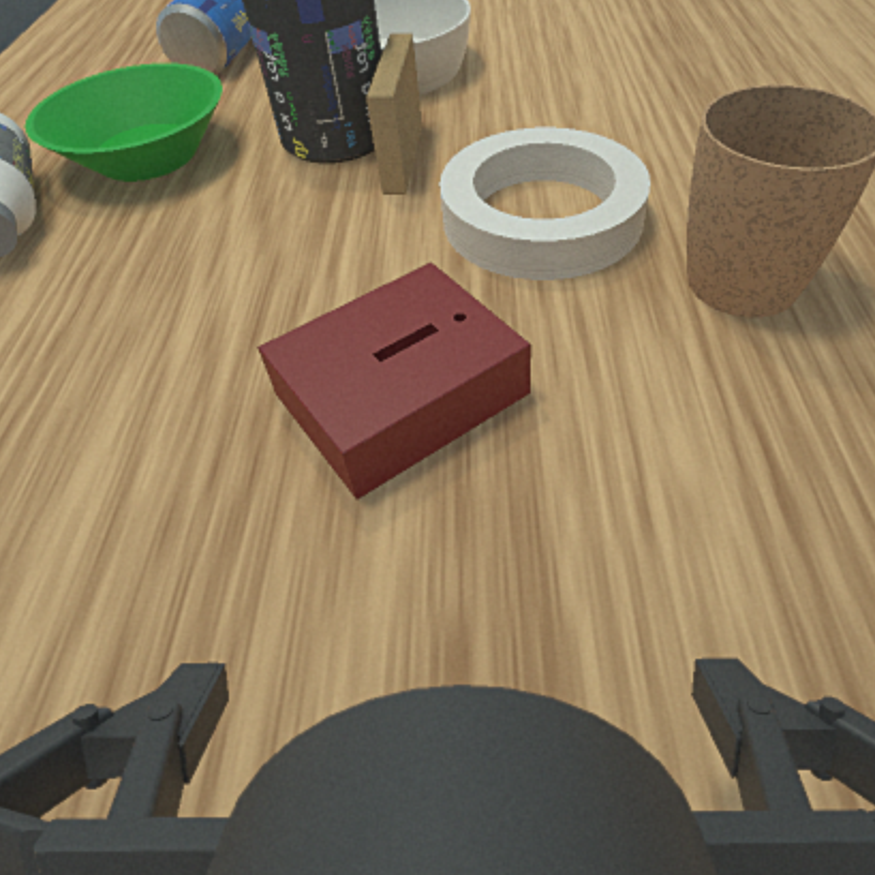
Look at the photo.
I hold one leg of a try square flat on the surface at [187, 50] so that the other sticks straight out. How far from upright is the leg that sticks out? 90°.
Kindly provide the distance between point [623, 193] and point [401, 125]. 5.2in.
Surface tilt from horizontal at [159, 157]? 51°.
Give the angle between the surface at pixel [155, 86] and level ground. 51°.
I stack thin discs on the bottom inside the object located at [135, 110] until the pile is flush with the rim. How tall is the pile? 1.1in.
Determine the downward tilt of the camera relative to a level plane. 51°.
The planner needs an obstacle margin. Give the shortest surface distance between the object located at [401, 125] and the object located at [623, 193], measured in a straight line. 1.1in.
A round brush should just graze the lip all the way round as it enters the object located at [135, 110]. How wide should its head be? 4.3in.
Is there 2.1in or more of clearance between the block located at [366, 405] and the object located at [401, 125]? Yep.
